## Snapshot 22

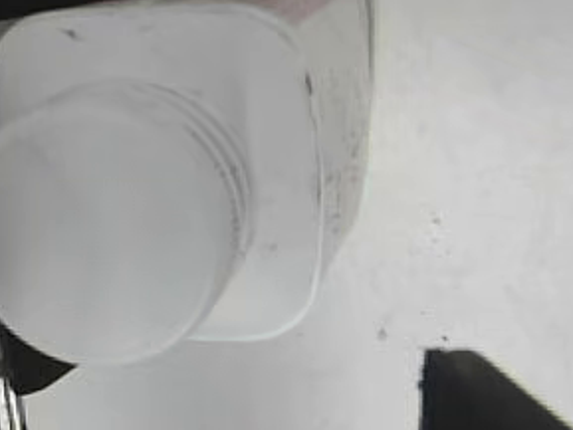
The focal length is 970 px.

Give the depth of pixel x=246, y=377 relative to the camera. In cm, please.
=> Roughly 29.5cm
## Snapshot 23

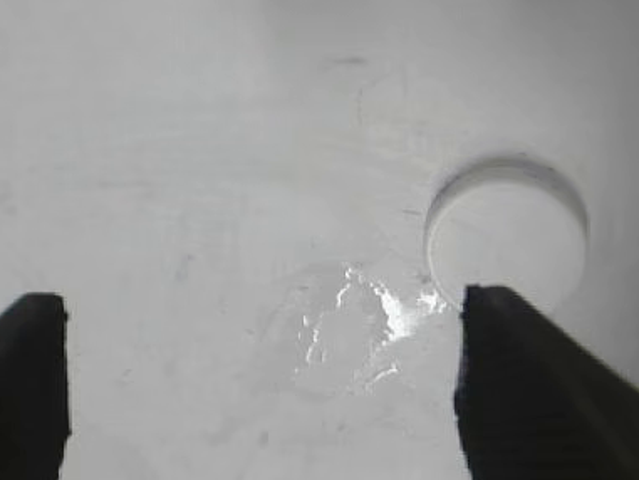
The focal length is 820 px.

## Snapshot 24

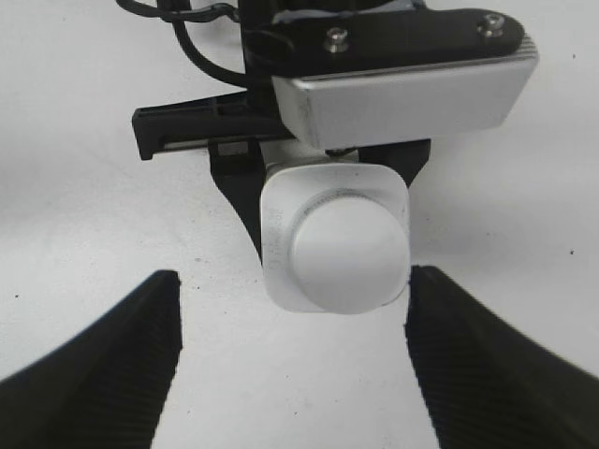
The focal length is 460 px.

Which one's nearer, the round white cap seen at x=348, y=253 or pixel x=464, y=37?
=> Pixel x=464, y=37
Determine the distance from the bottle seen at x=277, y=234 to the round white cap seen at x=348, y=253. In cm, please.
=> Roughly 3.3cm
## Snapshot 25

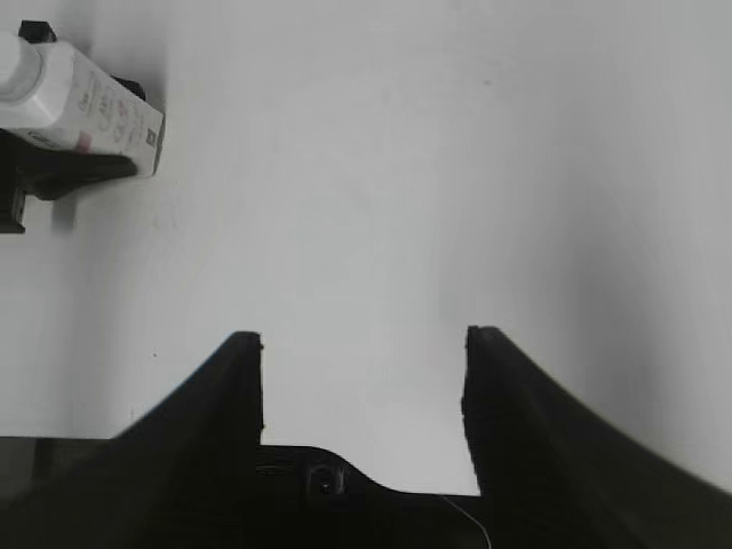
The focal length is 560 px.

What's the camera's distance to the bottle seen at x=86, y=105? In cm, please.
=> Roughly 35.2cm
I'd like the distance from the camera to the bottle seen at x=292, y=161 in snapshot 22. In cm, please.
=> Roughly 16.2cm
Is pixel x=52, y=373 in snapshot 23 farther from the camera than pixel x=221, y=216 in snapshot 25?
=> No
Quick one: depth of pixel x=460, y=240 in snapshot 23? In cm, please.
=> Roughly 21.8cm
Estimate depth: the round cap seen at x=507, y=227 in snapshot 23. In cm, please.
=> Roughly 21.4cm
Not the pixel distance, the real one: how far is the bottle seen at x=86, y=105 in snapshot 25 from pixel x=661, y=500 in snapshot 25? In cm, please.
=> Roughly 37.5cm
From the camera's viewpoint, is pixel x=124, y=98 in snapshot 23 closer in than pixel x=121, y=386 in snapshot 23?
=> Yes
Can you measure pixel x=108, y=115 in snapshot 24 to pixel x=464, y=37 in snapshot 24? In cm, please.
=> Roughly 21.5cm
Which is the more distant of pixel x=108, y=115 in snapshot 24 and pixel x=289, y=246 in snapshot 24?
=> Pixel x=108, y=115 in snapshot 24
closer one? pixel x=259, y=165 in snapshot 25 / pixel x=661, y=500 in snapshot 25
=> Pixel x=661, y=500 in snapshot 25
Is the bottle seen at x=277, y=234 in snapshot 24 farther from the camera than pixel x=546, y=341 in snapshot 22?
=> No
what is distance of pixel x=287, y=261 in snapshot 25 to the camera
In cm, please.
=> Roughly 37.8cm
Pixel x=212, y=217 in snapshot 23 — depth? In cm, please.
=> Roughly 23.6cm
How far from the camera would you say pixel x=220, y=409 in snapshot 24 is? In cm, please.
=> Roughly 27.7cm
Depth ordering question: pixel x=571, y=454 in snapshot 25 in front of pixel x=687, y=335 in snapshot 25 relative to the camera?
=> Yes
